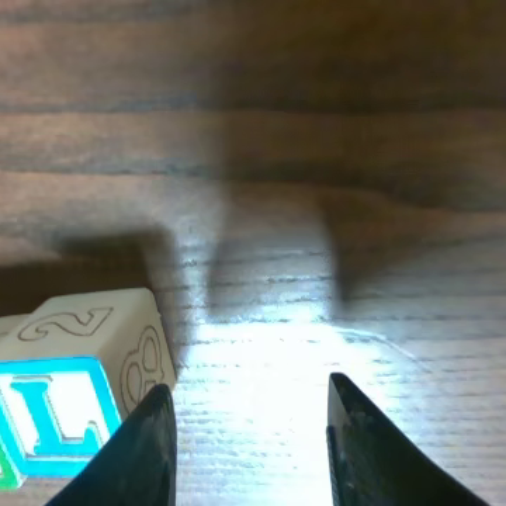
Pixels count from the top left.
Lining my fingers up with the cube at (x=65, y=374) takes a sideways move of 3 cm to the left.
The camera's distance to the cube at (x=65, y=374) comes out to 9 cm.
